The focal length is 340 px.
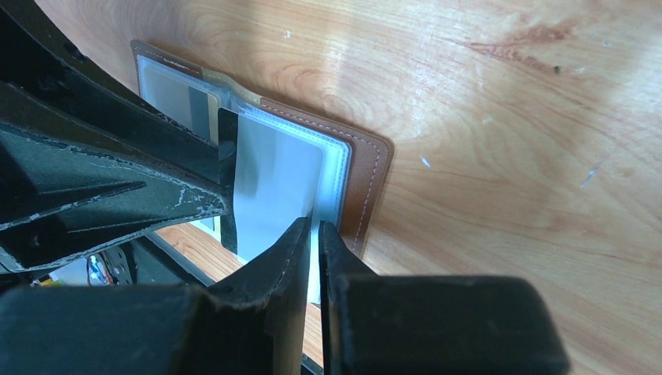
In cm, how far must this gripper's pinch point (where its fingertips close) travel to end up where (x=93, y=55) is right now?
19.9

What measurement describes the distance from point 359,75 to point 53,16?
24.7 centimetres

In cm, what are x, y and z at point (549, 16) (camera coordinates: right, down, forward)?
(5.5, -4.2, 8.2)

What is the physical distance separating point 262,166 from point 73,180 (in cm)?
7.1

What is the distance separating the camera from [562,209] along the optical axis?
0.10m

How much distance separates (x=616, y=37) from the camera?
7.7cm

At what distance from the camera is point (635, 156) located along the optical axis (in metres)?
0.08

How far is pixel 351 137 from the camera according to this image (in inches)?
4.98

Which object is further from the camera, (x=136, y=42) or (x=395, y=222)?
(x=136, y=42)

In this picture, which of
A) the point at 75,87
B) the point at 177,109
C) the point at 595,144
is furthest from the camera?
the point at 177,109

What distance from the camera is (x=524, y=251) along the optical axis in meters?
0.11

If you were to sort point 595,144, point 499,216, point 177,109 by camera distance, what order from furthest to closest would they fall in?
point 177,109
point 499,216
point 595,144

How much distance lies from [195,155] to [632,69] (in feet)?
0.51

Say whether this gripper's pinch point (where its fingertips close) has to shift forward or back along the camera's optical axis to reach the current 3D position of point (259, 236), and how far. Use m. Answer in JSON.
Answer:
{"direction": "forward", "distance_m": 0.023}

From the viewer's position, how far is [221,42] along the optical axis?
149 millimetres

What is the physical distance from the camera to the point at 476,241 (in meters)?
0.12

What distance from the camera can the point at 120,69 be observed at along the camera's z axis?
0.21 m

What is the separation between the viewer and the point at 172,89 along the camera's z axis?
0.17m

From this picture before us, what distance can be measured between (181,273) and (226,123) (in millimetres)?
198

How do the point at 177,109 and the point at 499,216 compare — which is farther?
the point at 177,109

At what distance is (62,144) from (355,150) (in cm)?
9.9

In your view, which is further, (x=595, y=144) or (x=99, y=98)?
(x=99, y=98)

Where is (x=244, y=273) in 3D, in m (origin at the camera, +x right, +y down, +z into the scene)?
(-0.021, 0.022, 0.086)

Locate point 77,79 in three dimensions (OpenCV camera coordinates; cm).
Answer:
(-9.7, -4.1, 12.9)

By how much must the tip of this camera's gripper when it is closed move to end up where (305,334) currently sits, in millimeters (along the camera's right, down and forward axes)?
(-8, 74, 58)

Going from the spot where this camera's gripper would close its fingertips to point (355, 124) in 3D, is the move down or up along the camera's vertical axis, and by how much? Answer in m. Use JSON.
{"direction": "up", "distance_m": 0.041}

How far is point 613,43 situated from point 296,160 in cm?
10.4
